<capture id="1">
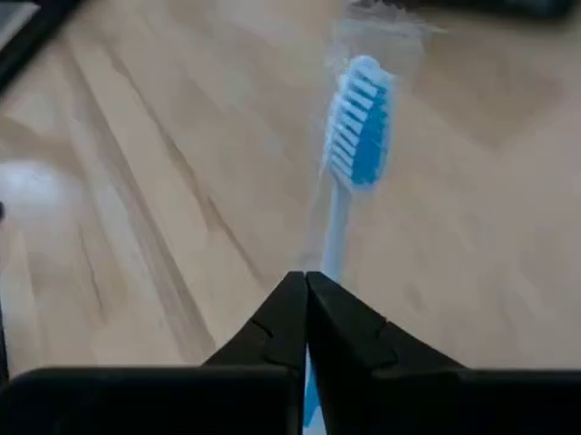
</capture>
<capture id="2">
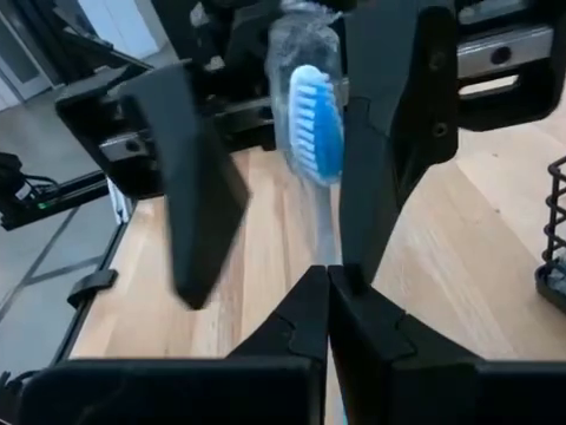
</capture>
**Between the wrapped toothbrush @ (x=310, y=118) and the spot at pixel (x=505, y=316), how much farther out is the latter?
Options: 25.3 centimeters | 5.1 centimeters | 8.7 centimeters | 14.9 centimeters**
14.9 centimeters

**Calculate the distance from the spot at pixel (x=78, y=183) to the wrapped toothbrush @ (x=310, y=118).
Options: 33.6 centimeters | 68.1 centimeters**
68.1 centimeters

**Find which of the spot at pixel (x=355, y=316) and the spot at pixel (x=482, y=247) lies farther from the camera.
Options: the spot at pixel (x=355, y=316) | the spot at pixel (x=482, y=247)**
the spot at pixel (x=482, y=247)

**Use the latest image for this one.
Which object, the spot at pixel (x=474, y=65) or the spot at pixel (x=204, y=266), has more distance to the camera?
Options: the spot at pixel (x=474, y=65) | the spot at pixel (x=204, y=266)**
the spot at pixel (x=474, y=65)

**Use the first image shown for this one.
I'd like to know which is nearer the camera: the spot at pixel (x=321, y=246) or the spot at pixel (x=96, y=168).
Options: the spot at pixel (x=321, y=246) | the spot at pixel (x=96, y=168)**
the spot at pixel (x=321, y=246)

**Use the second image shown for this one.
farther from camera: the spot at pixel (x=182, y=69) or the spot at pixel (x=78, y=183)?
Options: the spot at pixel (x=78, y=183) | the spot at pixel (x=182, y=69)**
the spot at pixel (x=78, y=183)

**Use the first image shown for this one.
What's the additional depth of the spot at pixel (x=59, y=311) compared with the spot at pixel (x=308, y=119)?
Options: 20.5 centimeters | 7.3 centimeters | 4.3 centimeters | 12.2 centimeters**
4.3 centimeters

